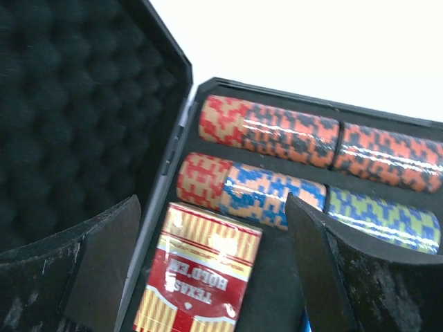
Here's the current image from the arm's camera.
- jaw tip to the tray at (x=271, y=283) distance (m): 0.08
